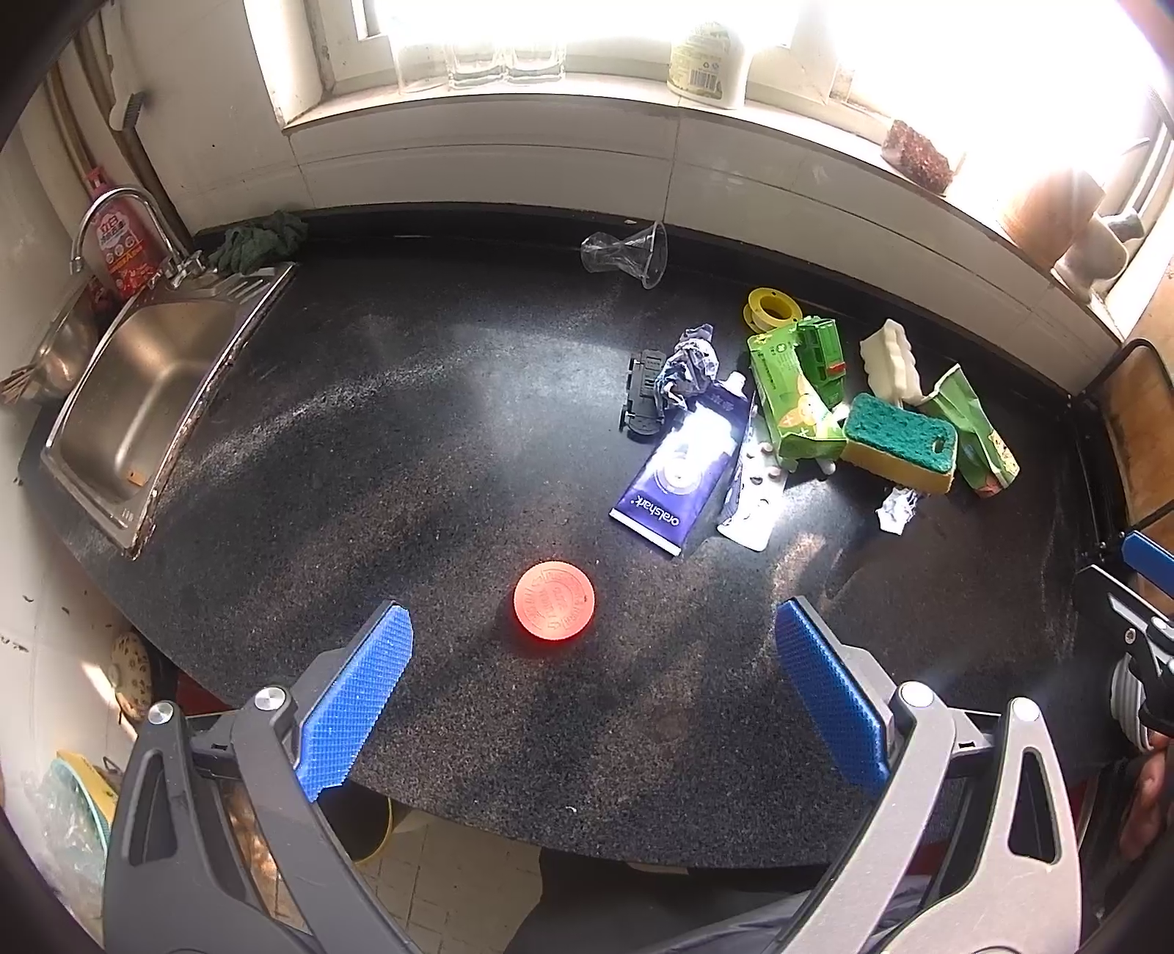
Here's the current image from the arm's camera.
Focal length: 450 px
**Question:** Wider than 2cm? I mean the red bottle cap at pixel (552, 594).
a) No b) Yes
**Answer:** b) Yes

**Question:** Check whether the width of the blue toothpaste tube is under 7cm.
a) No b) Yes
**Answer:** b) Yes

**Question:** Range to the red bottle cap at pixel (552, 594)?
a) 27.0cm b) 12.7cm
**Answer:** a) 27.0cm

